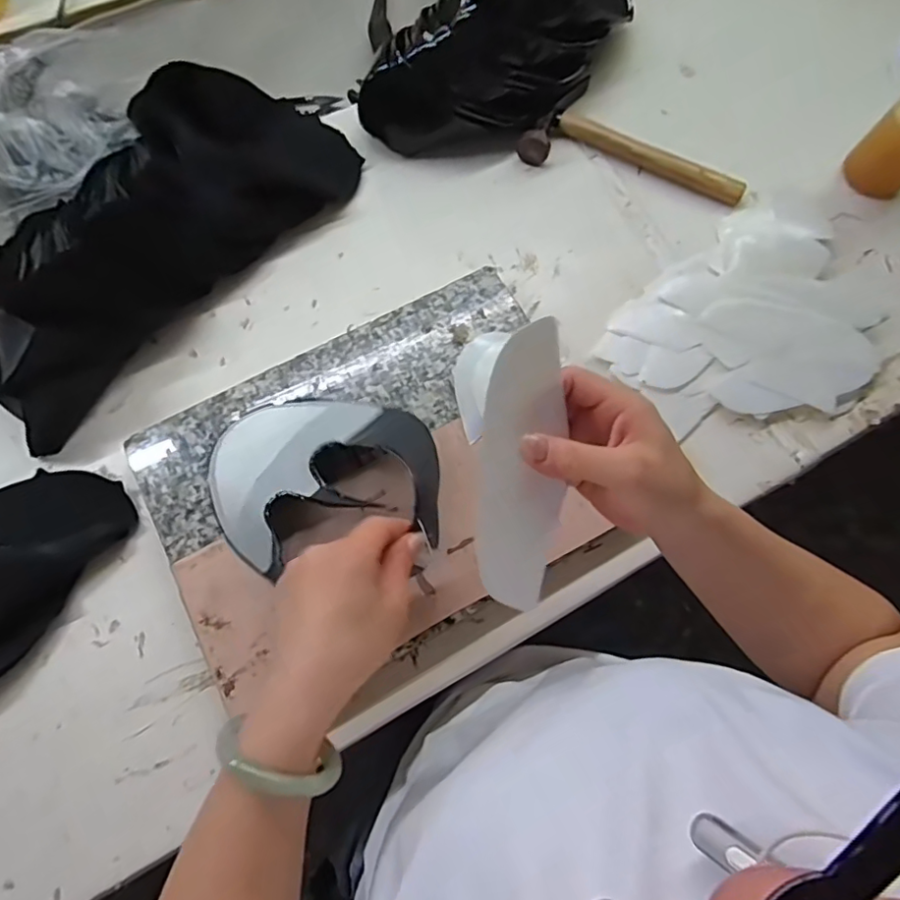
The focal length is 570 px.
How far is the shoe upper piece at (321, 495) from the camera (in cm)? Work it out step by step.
Endpoints: (207, 481), (440, 481)
Physical span ≈ 18.9 cm
Span in the image = 440 - 207 = 233 px
Depth = focal length × physical span / span in the image = 570 × 18.9 / 233 = 46.2 cm
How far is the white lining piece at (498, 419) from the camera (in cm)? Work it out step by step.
Endpoints: (496, 331), (528, 611)
Physical span ≈ 15.7 cm
Span in the image = √((528 - 496)² + (611 - 331)²) = 282 px
Depth = focal length × physical span / span in the image = 570 × 15.7 / 282 = 31.7 cm
